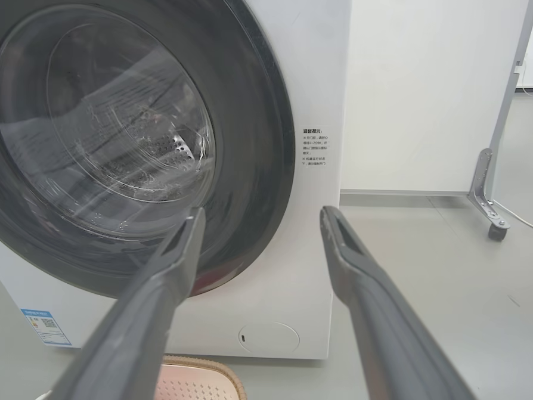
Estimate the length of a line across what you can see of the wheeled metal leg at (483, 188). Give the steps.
Actual size ≈ 27.0 cm
Opposite edges: (477, 161), (495, 239)
Apparent size = √((495 − 477)² + (239 − 161)²) = 80 px
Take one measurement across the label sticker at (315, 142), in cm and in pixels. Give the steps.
Actual size ≈ 4.9 cm
Opposite edges: (312, 166), (317, 128)
Apparent size = √((317 − 312)² + (166 − 128)²) = 38 px
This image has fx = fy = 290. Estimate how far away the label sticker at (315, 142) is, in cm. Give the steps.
Depth = focal length × actual size / apparent size = 290 × 4.9 / 38 = 37.4 cm
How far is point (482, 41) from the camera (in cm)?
80.1
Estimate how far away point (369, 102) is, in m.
0.92
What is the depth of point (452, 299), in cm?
72.1
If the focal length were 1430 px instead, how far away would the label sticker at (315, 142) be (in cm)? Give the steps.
Depth = focal length × actual size / apparent size = 1430 × 4.9 / 38 = 184.4 cm
